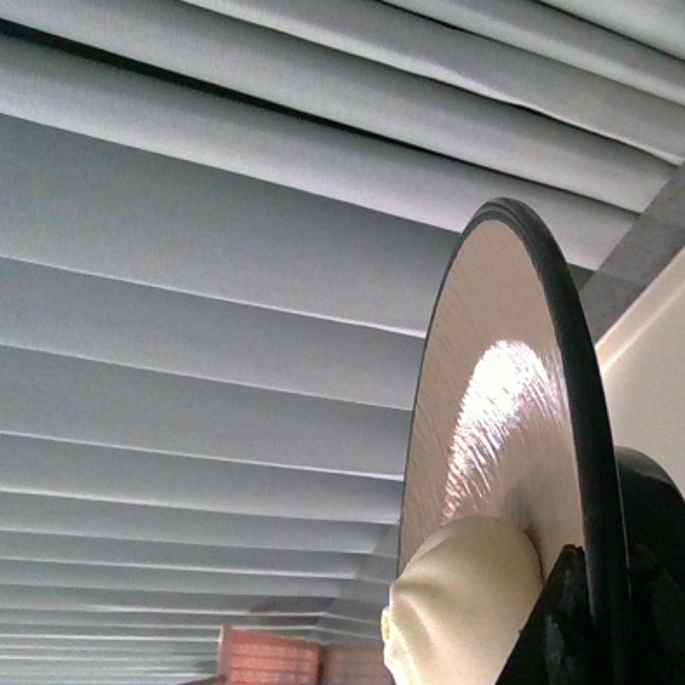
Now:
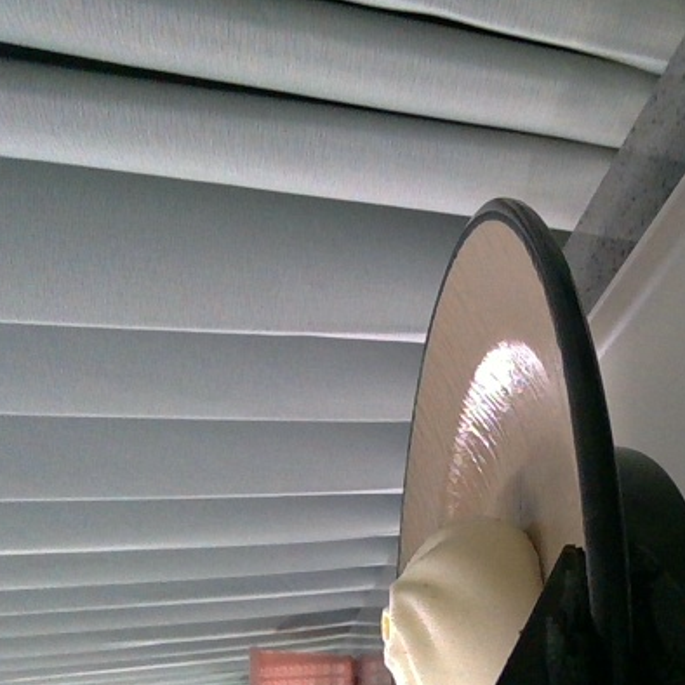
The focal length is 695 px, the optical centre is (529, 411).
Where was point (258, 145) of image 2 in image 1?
[374, 177]
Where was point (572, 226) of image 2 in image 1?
[595, 267]
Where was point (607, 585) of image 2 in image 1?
on the gripper
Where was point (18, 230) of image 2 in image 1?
[164, 214]
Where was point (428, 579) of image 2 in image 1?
moved
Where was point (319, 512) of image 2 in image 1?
[324, 491]
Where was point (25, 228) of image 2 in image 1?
[170, 214]
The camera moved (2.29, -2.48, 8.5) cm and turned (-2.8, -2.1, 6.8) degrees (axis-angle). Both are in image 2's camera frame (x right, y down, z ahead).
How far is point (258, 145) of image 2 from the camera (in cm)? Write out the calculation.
In image 1: (374, 177)
Lens distortion: small
With the camera's turn undone = (374, 177) rotated by (2.8, 2.1, -6.8) degrees = (369, 160)
Disparity in x = 369 - 258 = 111 px
Pixels from centre = 369 - 529 = -160 px
Depth = (focal length · move right - pixels from centre · move ahead) / disparity = (695 · 2.29 - (-160) · 8.5) / 111 = (1591.55 - (-1360)) / 111 = 2951.55 / 111 = 26.6 cm
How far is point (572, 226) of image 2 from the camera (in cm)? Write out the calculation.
In image 1: (595, 267)
Lens distortion: small
With the camera's turn undone = (595, 267) rotated by (2.8, 2.1, -6.8) degrees = (602, 222)
Disparity in x = 602 - 572 = 30 px
Pixels from centre = 602 - 529 = 73 px
Depth = (focal length · move right - pixels from centre · move ahead) / disparity = (695 · 2.29 - 73 · 8.5) / 30 = (1591.55 - 620.5) / 30 = 971.05 / 30 = 32.4 cm
